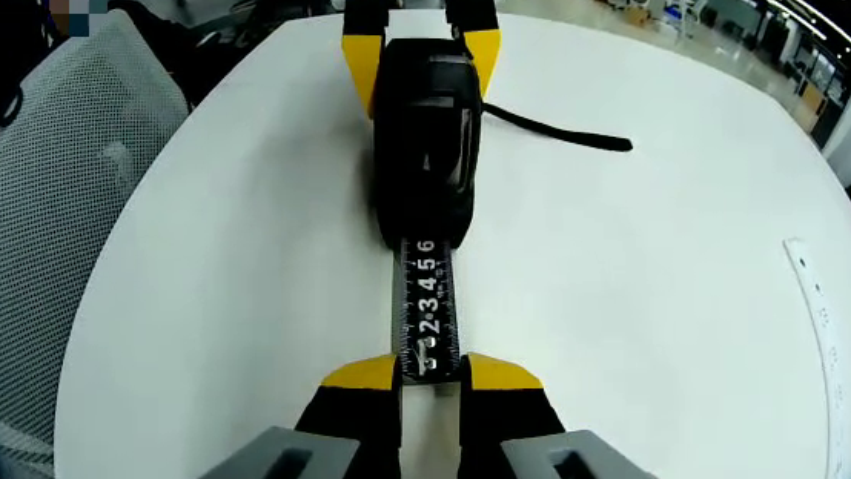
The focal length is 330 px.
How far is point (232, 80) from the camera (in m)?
0.30
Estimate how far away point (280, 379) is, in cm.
11.6
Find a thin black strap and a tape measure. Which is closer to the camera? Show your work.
Thin black strap: at (584, 138), depth ≈ 23.3 cm
Tape measure: at (430, 333), depth ≈ 12.2 cm
Depths: 12.2 < 23.3
Closer to the camera: tape measure
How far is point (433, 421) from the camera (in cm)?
11.0
